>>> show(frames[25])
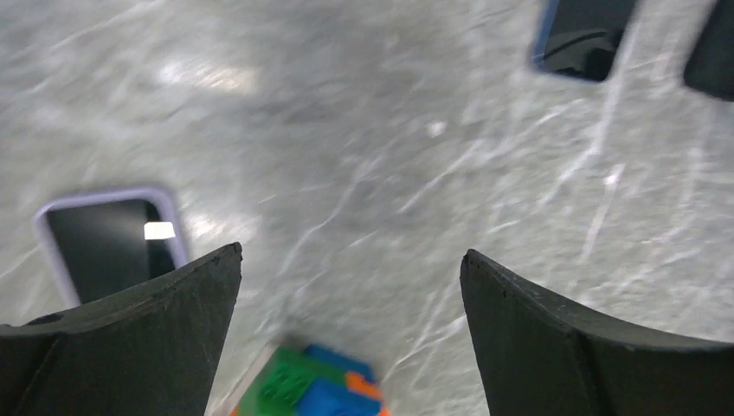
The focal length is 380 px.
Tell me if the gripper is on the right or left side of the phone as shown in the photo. right
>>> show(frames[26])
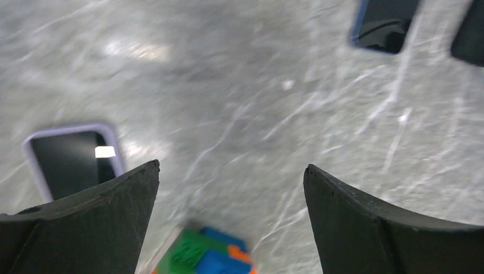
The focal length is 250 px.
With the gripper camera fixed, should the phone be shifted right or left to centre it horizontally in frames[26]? right
